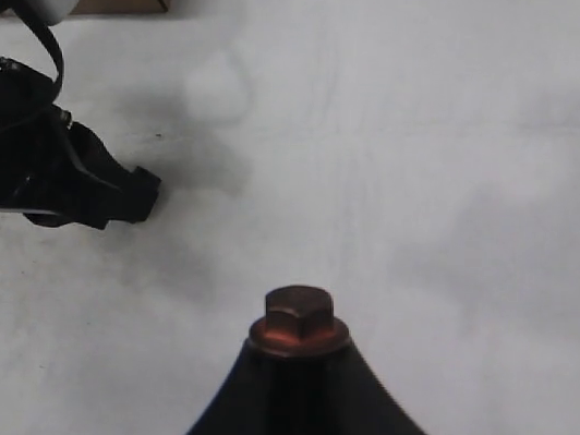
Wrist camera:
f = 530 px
[INFO] sensor-to-point at (x=181, y=1) distance: 379 mm
[INFO] further back: the point at (x=166, y=87) or the copper-coloured bolt @ (x=298, y=314): The point at (x=166, y=87)
[INFO] the point at (x=103, y=291) or the point at (x=3, y=156) farther away: The point at (x=103, y=291)
[INFO] the point at (x=410, y=338) camera range: 297 mm
[INFO] direct distance the point at (x=3, y=156)–the point at (x=166, y=87): 147 mm
[INFO] the point at (x=194, y=406) distance from lens: 307 mm
[INFO] the point at (x=494, y=178) z distance from camera: 311 mm
[INFO] Euclidean distance the point at (x=181, y=1) to the copper-coloured bolt @ (x=298, y=314): 339 mm
